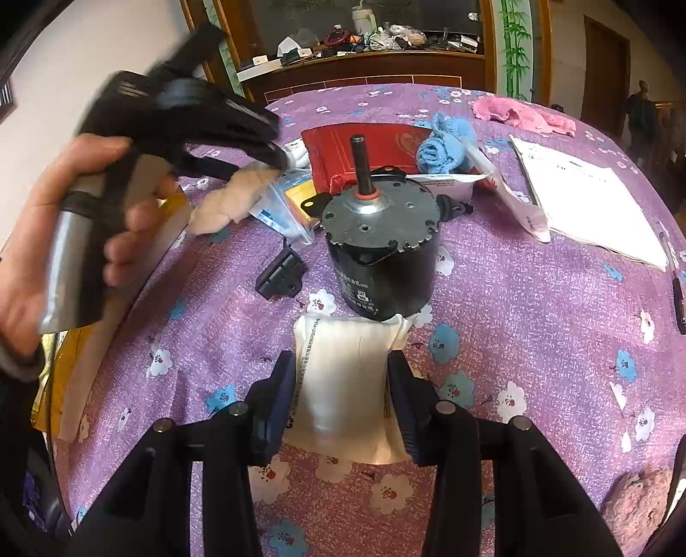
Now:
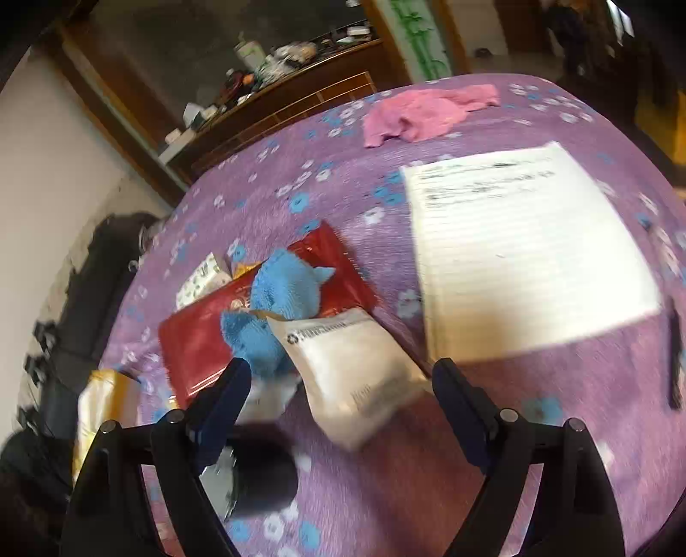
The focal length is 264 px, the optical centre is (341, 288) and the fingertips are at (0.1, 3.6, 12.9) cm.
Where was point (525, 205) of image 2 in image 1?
[588, 186]
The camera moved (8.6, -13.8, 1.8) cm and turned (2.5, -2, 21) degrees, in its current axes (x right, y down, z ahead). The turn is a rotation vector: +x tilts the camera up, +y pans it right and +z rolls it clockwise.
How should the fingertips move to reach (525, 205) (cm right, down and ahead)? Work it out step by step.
In image 1: (588, 186)
Lens distortion: too large to triangulate
Depth ≈ 16.1 cm
Right of the camera ≈ 14.3 cm
Down from the camera ≈ -6.5 cm
From the fingertips = (right, down, depth) − fingertips = (14.3, -6.5, 16.1) − (0.1, 3.6, 12.9) = (14.2, -10.1, 3.2) cm
Is that point where the fingertips would close? no
